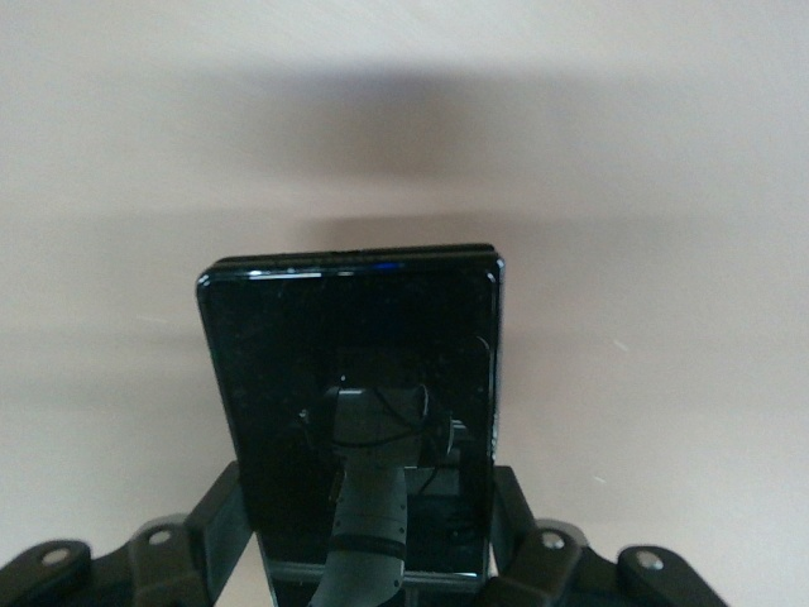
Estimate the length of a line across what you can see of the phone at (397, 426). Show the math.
True size: about 7.0 cm
Edge pixels: (231, 435), (495, 421)
Size in pixels = sqrt((495 - 231)^2 + (435 - 421)^2) = 264 px
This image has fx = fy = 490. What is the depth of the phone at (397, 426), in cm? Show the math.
Depth = focal length * true size / size in pixels = 490 * 7.0 / 264 = 13.0 cm
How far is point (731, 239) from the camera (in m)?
0.186
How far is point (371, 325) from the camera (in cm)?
11.6
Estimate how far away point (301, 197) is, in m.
0.177
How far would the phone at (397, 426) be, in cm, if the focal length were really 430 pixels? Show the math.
Depth = focal length * true size / size in pixels = 430 * 7.0 / 264 = 11.4 cm
